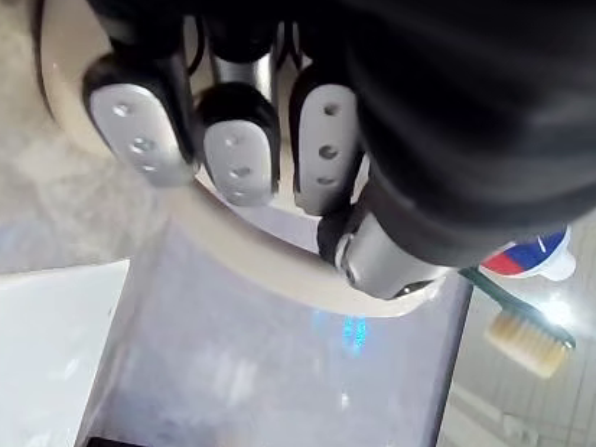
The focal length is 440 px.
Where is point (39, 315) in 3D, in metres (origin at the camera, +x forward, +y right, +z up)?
(0.256, -0.147, -0.052)

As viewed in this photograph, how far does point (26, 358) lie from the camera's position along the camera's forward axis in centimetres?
25.7

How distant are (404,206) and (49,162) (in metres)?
0.119

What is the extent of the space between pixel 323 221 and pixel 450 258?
1.49 inches

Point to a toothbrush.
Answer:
(526, 341)

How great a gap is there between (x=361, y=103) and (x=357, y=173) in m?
0.028

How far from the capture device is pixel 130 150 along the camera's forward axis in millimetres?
97

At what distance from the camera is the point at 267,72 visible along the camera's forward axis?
0.317 feet

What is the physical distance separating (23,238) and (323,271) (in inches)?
4.12

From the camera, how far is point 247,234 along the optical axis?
119 millimetres

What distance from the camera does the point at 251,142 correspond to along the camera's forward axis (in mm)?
95

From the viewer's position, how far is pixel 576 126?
6.0 cm

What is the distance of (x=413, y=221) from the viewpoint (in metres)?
0.082

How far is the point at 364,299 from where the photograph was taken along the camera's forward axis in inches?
4.46

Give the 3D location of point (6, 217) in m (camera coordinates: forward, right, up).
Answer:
(0.133, -0.086, 0.002)

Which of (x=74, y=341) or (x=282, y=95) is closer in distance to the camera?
(x=282, y=95)

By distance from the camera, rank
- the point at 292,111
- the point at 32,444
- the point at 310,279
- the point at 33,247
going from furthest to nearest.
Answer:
1. the point at 32,444
2. the point at 33,247
3. the point at 310,279
4. the point at 292,111

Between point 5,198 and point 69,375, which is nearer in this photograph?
point 5,198
